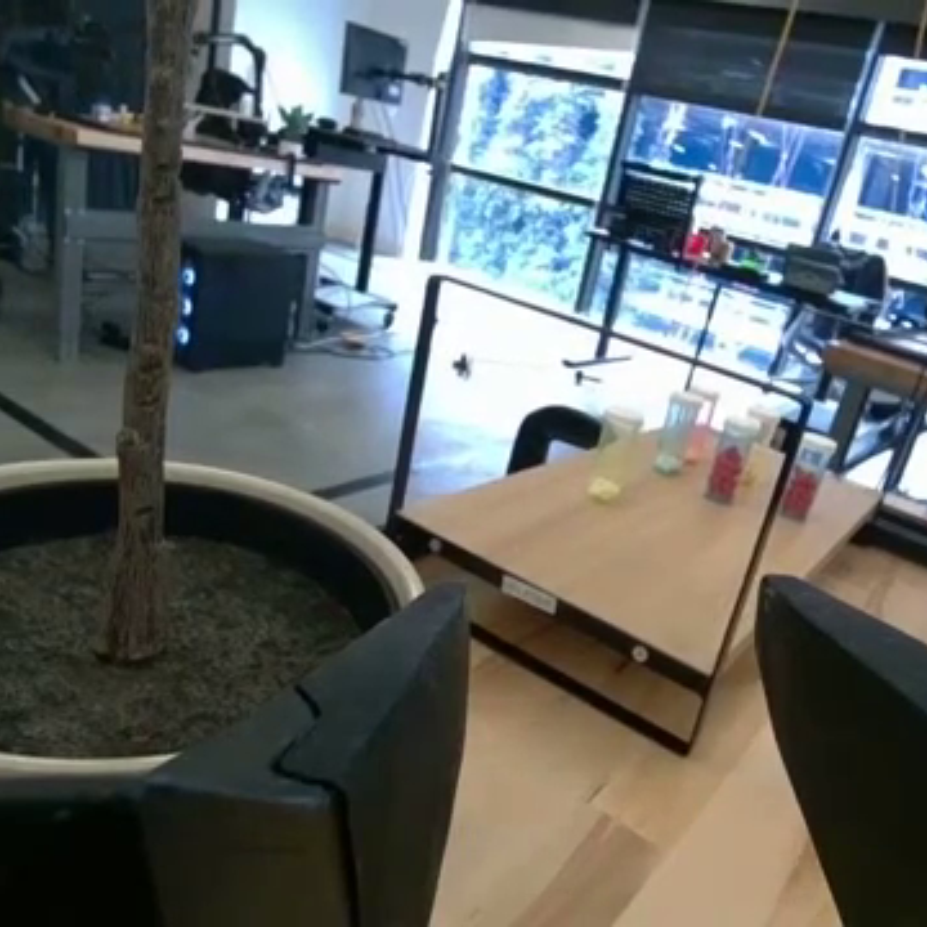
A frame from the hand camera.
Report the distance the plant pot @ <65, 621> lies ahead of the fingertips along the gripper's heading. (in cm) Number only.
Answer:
7.2
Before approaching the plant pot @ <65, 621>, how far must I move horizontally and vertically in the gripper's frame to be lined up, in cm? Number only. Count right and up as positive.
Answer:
[-12.0, -4.3]
